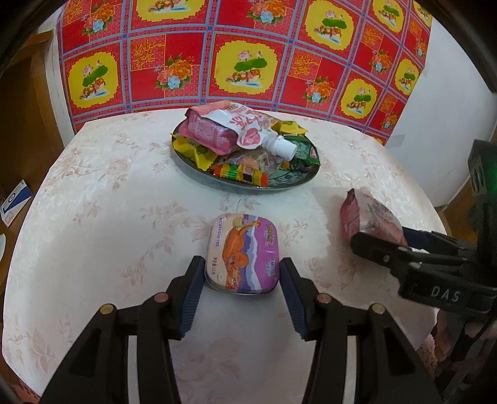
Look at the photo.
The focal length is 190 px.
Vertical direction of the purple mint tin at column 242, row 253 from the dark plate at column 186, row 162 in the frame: down
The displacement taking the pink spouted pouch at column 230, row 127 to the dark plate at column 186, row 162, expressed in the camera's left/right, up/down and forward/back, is 4.1 cm to the left, 1.8 cm down and 3.1 cm forward.
